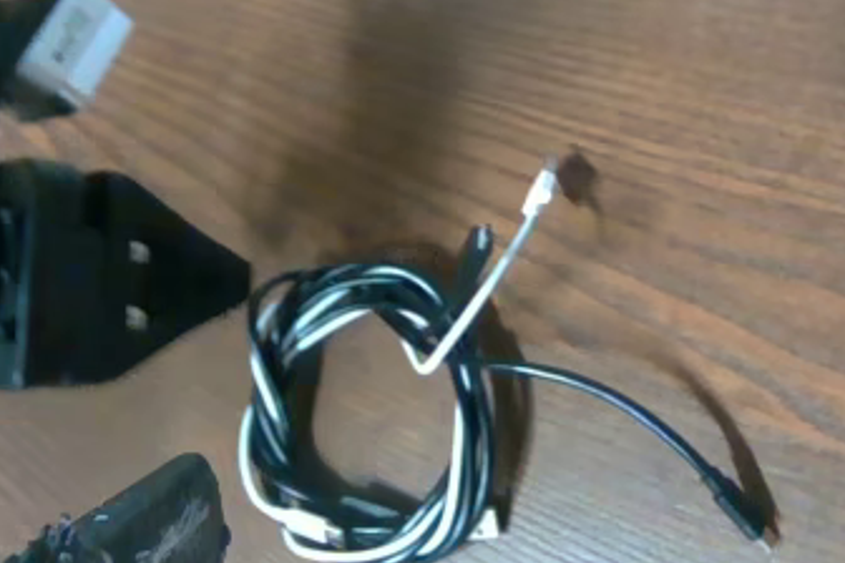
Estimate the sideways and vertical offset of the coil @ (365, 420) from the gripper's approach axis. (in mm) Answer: left by 70 mm, down by 142 mm
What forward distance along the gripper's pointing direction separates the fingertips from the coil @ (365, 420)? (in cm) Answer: 20.3 cm
